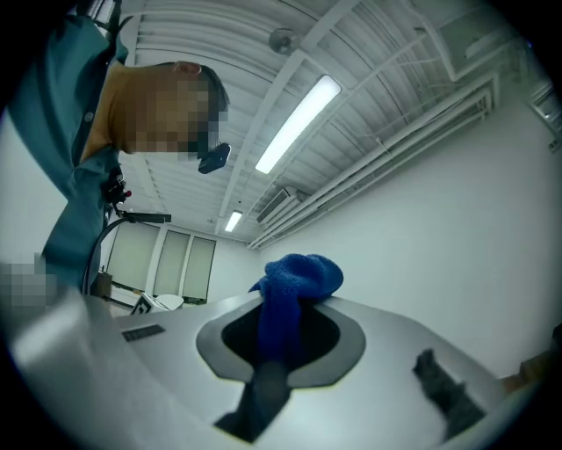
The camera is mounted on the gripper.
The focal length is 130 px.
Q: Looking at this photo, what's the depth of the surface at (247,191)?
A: 2.383m
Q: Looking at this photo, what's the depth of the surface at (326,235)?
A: 2.199m
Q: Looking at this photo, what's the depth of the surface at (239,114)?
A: 1.186m
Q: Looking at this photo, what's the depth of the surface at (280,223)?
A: 2.716m
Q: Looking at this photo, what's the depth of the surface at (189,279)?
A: 3.179m
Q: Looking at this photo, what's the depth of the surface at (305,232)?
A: 2.695m
